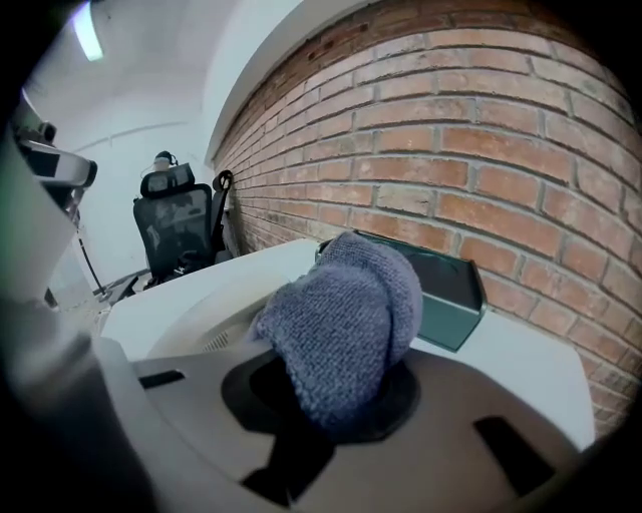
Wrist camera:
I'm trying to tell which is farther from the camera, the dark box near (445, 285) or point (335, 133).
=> point (335, 133)
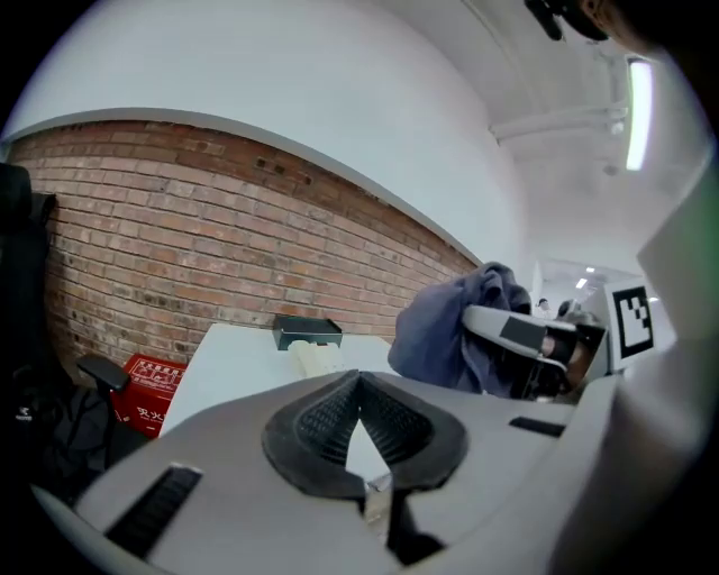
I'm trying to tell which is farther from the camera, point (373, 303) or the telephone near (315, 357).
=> point (373, 303)
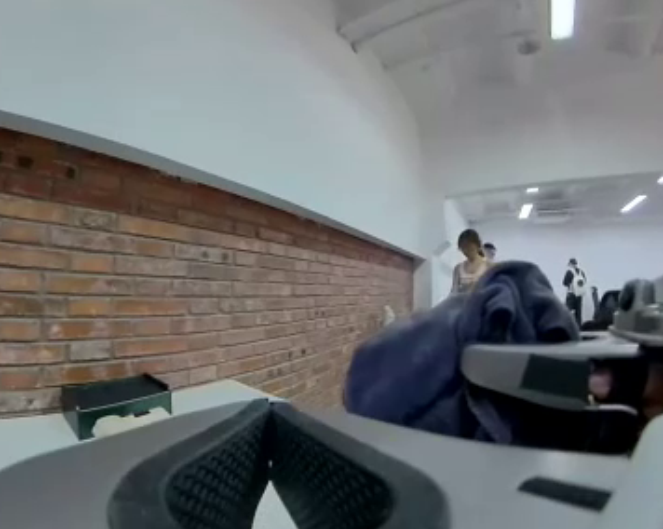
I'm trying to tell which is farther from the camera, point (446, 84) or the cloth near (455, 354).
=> point (446, 84)
